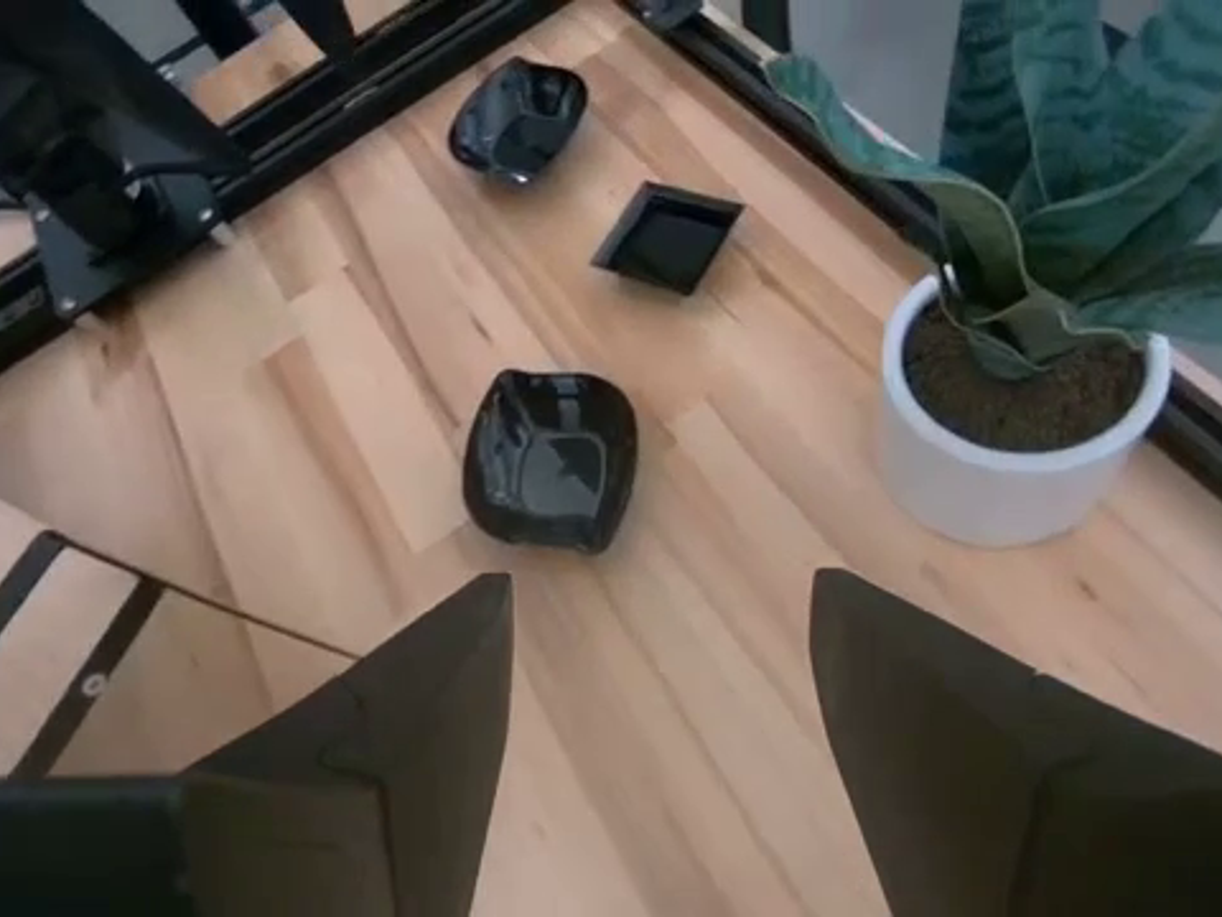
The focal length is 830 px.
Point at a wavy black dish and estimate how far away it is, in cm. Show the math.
Pixel: (551, 462)
Endpoints: (468, 448), (635, 469)
Apparent span = sqrt((635 - 468)**2 + (469 - 448)**2) = 168 px
Physical span ~ 8.0 cm
Depth = focal length * physical span / apparent span = 830 * 8.0 / 168 = 39.5 cm
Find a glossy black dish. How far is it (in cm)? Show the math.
Pixel: (663, 243)
Endpoints: (620, 219), (716, 251)
Apparent span = sqrt((716 - 620)**2 + (251 - 219)**2) = 101 px
Physical span ~ 5.8 cm
Depth = focal length * physical span / apparent span = 830 * 5.8 / 101 = 47.7 cm
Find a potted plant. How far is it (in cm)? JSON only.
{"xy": [1103, 143], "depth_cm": 22.9}
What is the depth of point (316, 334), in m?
0.495
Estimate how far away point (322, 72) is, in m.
0.586
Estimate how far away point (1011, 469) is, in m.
0.275
